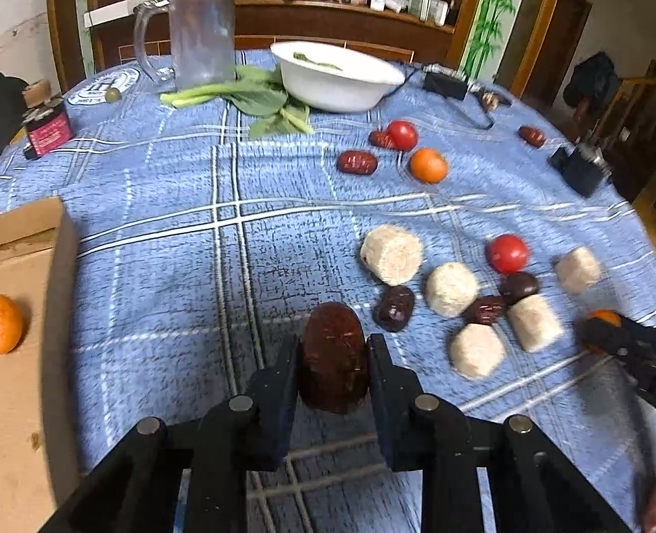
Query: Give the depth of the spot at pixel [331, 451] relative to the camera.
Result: Approx. 12.1 cm
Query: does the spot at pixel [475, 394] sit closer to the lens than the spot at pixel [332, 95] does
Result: Yes
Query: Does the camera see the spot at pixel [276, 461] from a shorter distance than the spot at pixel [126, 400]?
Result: Yes
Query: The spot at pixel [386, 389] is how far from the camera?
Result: Approx. 8.8 cm
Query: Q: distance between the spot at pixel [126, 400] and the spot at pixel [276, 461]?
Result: Approx. 10.2 cm
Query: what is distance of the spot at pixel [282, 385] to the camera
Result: Approx. 8.9 cm
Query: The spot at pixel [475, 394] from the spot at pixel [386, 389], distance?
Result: Approx. 8.9 cm
